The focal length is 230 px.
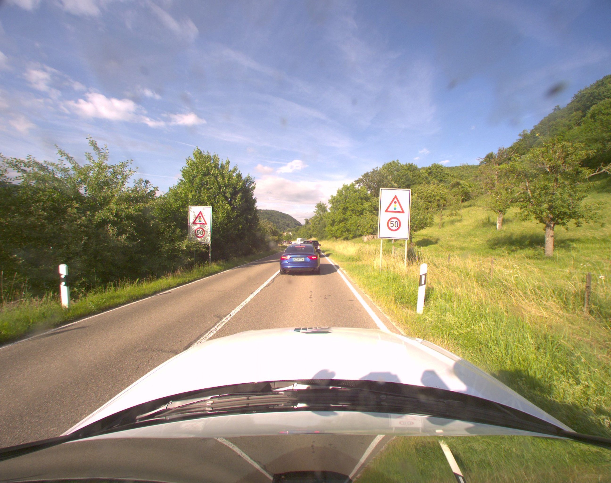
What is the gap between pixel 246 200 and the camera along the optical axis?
63.9 ft

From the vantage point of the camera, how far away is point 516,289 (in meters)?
5.62

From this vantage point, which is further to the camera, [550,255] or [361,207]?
[361,207]

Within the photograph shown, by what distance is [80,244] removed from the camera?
23.8 feet

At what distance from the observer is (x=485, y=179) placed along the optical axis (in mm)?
20807

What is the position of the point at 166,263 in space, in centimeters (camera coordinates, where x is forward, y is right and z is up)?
(1025, -641, -102)

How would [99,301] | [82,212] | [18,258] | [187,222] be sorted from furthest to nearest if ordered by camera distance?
[187,222] → [82,212] → [18,258] → [99,301]

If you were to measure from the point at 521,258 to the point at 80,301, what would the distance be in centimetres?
1744

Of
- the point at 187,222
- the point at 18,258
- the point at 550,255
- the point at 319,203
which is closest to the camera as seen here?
the point at 18,258

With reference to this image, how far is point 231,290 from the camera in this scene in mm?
7025

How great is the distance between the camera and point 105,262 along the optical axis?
8878 mm

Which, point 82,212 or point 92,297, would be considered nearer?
point 92,297

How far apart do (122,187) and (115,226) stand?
1.66 m

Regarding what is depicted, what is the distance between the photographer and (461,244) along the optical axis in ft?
58.2

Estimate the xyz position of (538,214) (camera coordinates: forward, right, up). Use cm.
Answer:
(1069, 1068, 117)

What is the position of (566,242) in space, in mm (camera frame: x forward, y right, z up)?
(12597, 14134, -113)

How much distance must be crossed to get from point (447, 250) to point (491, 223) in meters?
12.1

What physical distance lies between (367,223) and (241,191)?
74.7ft

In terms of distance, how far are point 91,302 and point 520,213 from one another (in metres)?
15.8

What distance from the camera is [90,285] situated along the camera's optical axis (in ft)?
23.3

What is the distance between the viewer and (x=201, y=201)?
652 inches

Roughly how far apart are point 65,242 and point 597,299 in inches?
544

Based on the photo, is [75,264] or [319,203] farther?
[319,203]
